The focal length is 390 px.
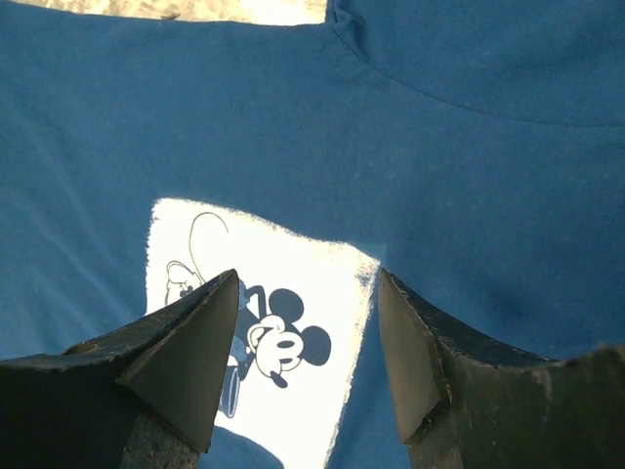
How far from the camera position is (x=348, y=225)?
0.766ft

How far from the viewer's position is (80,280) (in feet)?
1.085

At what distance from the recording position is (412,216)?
8.52 inches

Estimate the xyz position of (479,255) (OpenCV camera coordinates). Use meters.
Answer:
(0.085, 0.012, 0.206)

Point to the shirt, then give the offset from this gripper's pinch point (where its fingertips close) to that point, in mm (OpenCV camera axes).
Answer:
(469, 176), offset (84, -48, 52)

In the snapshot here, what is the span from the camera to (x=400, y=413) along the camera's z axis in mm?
105

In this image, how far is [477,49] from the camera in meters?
0.194

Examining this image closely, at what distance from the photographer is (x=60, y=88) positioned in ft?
0.973

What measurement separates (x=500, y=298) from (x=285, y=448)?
199 millimetres

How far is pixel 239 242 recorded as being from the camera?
0.875 feet

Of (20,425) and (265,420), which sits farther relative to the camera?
(265,420)

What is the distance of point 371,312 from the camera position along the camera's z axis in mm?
241

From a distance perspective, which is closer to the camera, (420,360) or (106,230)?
(420,360)

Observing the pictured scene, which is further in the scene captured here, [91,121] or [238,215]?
[91,121]

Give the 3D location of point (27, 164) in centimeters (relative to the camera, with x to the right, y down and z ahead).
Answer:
(-25.1, -5.8, 32.6)

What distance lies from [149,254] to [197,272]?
1.78 inches

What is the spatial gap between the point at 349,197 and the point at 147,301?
19.1cm

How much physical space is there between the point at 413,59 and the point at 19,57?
0.313m
